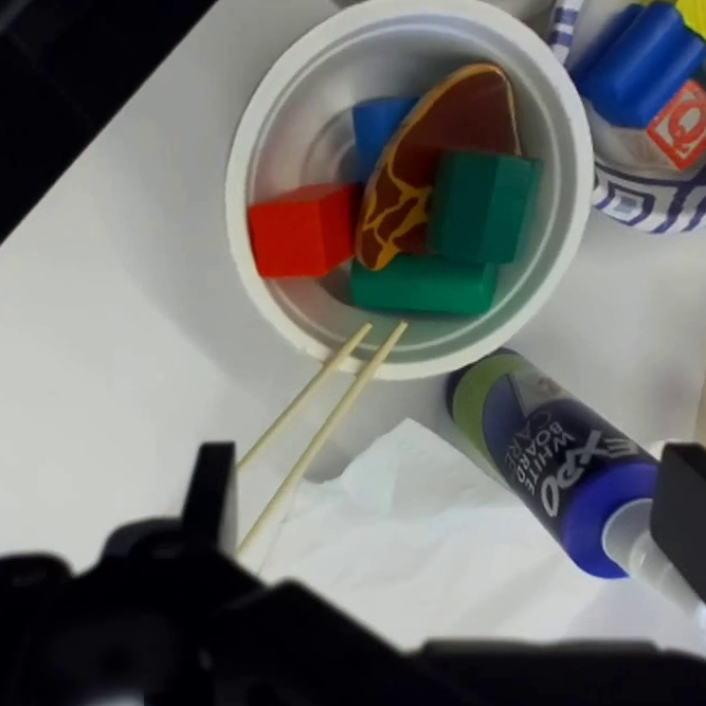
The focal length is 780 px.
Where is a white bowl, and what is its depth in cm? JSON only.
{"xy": [388, 46], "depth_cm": 33.0}
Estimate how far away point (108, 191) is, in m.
0.35
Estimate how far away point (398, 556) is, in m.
0.45
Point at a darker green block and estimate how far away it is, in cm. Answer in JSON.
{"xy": [487, 183], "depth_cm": 29.2}
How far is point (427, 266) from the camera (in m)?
0.34
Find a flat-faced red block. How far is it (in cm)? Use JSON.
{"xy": [304, 223], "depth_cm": 30.5}
